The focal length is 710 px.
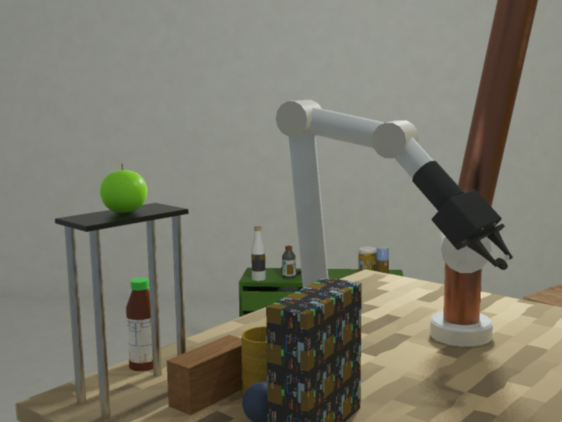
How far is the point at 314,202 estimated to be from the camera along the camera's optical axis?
115.9 centimetres

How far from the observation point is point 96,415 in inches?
40.70

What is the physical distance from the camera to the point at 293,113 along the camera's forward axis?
1130 mm

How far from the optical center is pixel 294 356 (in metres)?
0.895

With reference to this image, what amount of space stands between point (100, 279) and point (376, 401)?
443mm

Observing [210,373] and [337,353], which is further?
[210,373]

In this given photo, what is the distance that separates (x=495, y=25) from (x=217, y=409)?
2.531ft

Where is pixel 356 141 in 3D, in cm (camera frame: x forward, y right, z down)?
(113.0, 12.1, -11.2)

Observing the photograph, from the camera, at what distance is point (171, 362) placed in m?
1.039

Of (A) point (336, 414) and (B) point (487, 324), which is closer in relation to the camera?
(A) point (336, 414)

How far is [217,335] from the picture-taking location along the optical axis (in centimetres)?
134.8

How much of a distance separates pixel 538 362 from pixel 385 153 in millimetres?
450

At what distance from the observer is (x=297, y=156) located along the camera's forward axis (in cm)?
115.0

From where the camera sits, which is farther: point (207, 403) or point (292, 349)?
point (207, 403)

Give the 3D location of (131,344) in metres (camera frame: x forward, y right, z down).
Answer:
(1.183, -0.247, 0.221)

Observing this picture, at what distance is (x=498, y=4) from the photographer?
1.187 metres

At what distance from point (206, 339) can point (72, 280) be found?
0.364m
